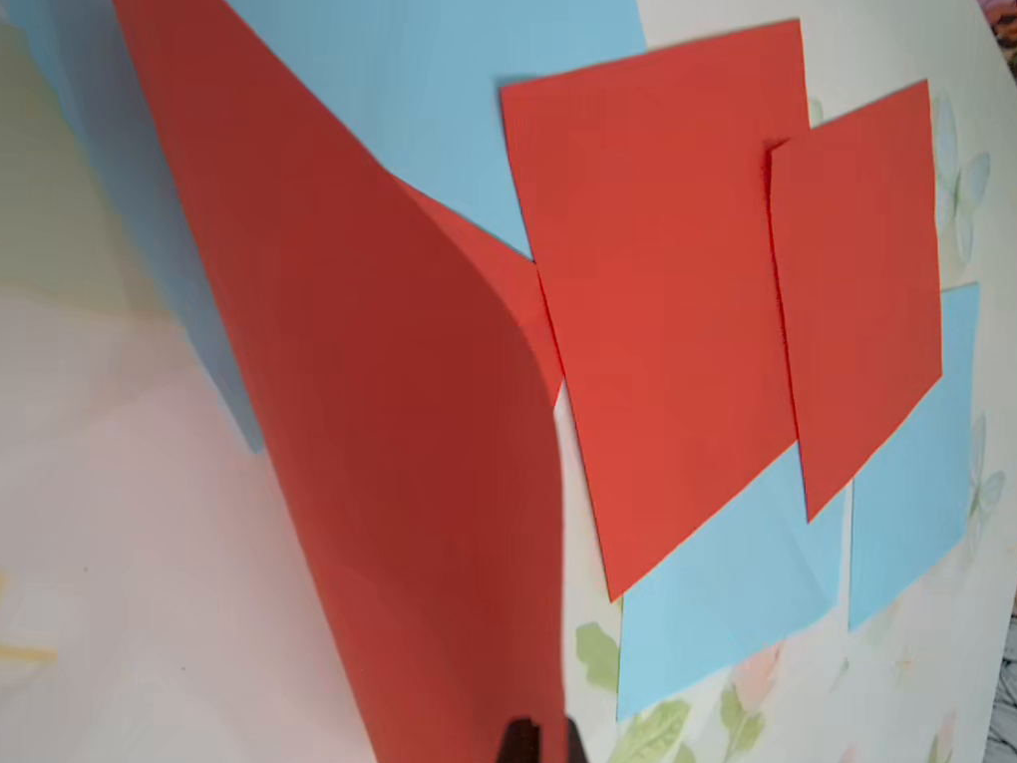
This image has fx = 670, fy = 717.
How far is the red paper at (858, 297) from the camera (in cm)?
35.6
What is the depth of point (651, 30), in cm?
25.1
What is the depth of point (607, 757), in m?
0.276
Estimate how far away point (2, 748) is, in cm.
14.7
